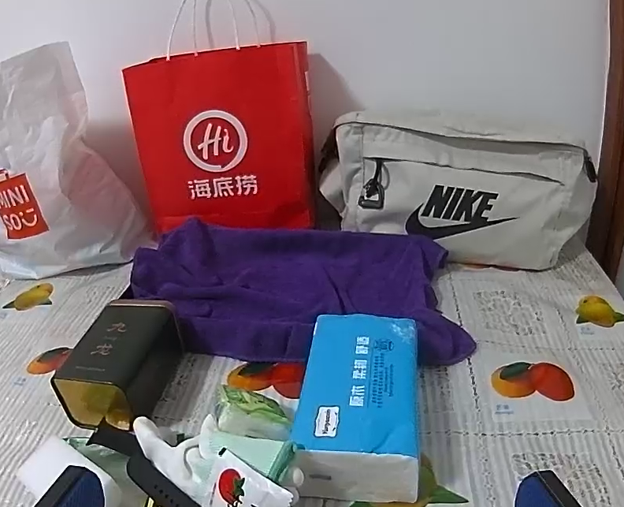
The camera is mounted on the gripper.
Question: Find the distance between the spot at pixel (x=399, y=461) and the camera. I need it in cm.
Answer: Around 29.0 cm

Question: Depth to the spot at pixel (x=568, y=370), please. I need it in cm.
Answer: Around 42.0 cm

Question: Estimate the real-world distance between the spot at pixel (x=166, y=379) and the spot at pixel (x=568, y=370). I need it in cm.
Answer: Around 39.1 cm

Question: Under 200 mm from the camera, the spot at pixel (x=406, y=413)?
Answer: No

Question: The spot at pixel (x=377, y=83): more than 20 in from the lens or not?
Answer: Yes

